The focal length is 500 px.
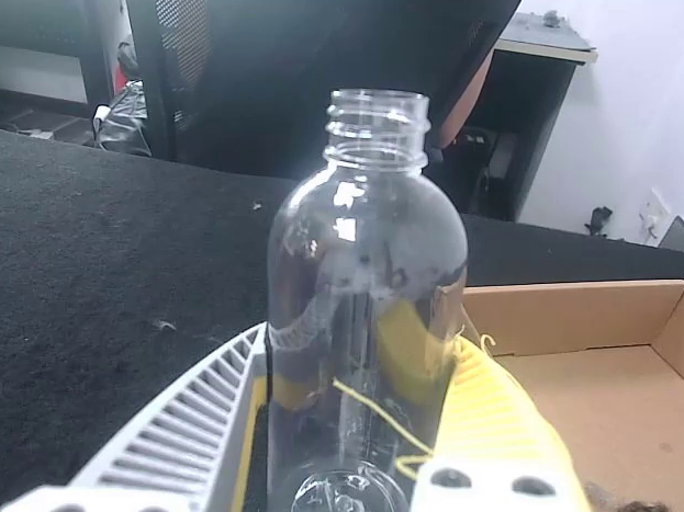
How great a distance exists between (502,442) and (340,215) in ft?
0.16

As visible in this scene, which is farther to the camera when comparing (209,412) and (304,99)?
(304,99)

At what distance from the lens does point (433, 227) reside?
9.8cm

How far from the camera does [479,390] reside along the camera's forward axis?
103 millimetres

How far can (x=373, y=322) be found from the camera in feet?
0.31

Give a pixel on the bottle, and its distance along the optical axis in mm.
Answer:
[368,302], 94 mm

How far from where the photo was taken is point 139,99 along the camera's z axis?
2.860 feet

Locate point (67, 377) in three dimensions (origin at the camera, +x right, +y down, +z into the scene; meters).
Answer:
(-0.139, 0.062, 0.251)

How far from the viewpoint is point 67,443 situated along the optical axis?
0.728ft

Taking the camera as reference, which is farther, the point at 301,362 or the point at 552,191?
the point at 552,191

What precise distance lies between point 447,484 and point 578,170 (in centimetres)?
195.1

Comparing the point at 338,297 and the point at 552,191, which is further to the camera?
the point at 552,191

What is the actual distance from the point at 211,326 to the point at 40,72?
203.5cm

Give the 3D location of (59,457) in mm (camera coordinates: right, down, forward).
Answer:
(-123, 88, 216)

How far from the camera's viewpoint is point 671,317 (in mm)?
316

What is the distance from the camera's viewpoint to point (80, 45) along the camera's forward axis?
1746mm

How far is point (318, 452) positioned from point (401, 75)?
565 millimetres

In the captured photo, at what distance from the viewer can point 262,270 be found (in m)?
0.34
